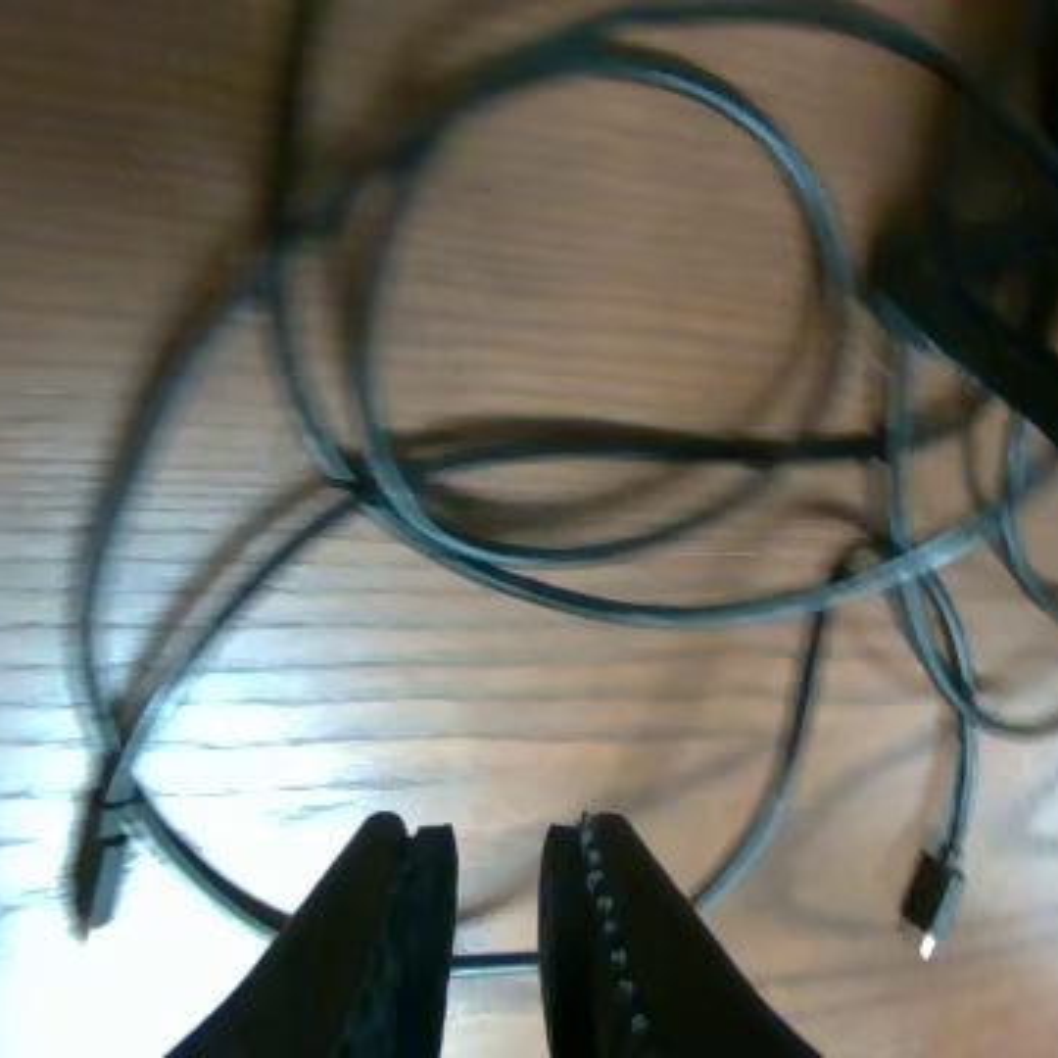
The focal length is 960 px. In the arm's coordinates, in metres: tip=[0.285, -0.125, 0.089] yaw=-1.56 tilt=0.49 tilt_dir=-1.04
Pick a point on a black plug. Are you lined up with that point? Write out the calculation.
Black plug: pixel (933, 900)
Where the gripper would land: (276, 602)
Gap right in the image: about 0.186 m
Gap up in the image: about -0.112 m
Image right, in the arm's axes = (cos(yaw), sin(yaw)) = (cos(-1.56), sin(-1.56)) = (0.011, -1.000)
Image up, in the arm's axes = (-sin(yaw), cos(yaw)) = (1.000, 0.011)
Move = gap right * image right + gap up * image up = 0.186 * (0.011, -1.000) + (-0.112) * (1.000, 0.011) = (-0.110, -0.187) m
Goal = tip + move = (0.285, -0.125) + (-0.110, -0.187) = (0.175, -0.312) m
Distance to move = sqrt((-0.110)^2 + (-0.187)^2) = 0.217 m
Lined up (within 0.02 m)? 0.217 >= 0.02, so no
